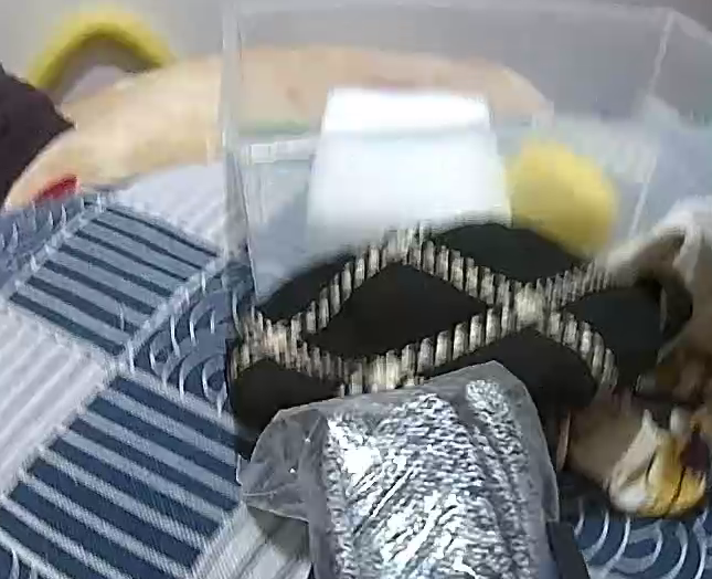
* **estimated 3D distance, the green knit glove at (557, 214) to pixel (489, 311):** No green knit glove in view.
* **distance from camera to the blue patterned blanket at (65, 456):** 20.0 cm.
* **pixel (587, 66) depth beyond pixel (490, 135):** 14.7 cm.
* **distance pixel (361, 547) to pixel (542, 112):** 33.9 cm.
